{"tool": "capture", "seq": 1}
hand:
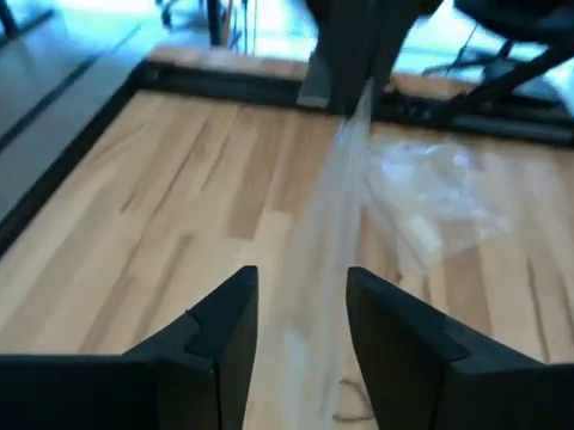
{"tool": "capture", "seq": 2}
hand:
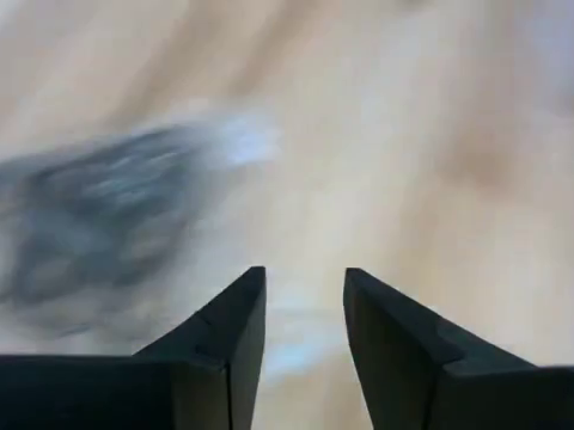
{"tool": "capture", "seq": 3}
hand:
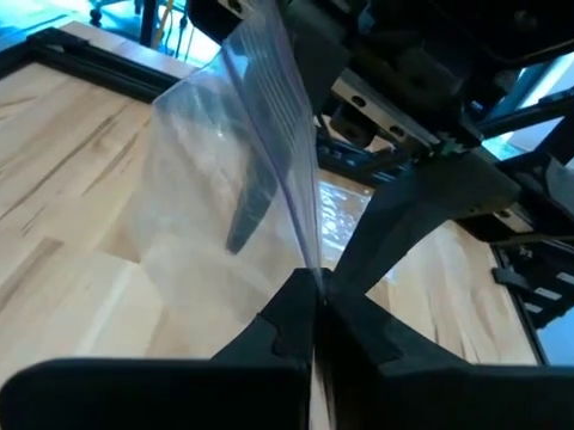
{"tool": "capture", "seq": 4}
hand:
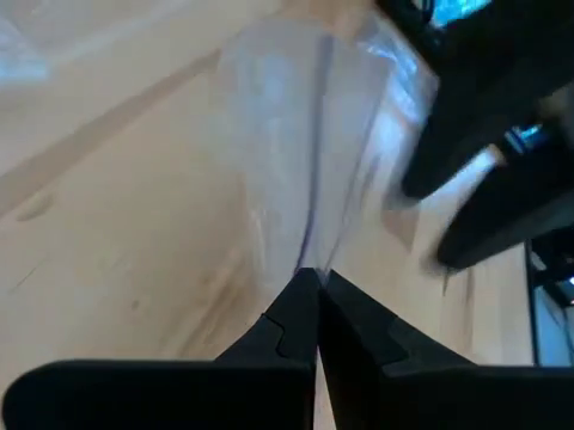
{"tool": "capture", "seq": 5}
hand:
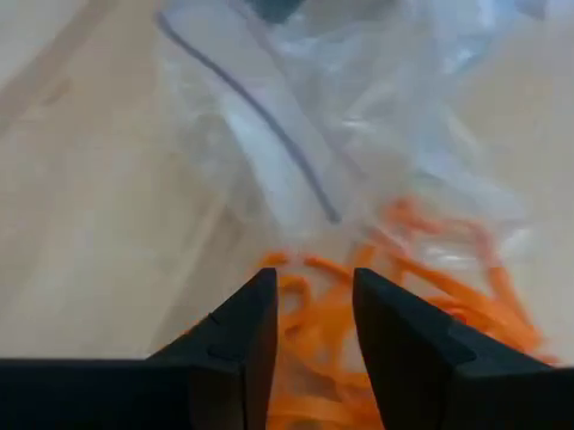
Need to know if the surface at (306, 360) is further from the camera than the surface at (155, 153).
Nope.
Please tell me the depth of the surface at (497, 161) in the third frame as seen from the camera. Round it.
Roughly 0.16 metres.
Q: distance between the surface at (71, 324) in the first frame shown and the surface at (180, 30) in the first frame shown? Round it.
Roughly 2.77 metres.
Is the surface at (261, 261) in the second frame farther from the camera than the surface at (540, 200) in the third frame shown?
Yep.
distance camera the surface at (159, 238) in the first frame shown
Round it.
Roughly 0.45 metres.
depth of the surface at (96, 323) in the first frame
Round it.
Roughly 0.38 metres.
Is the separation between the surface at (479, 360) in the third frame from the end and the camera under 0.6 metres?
Yep.
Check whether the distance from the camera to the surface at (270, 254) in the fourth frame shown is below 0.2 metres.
Nope.
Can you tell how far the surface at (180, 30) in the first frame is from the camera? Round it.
Roughly 2.70 metres.
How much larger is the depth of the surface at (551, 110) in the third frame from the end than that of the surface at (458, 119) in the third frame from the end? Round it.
Roughly 0.37 metres.
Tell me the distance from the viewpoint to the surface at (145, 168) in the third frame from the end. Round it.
Roughly 0.45 metres.
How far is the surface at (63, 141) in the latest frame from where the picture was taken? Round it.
Roughly 0.15 metres.
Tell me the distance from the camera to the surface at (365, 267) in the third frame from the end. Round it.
Roughly 0.14 metres.
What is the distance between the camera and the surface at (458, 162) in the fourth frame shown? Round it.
Roughly 0.13 metres.
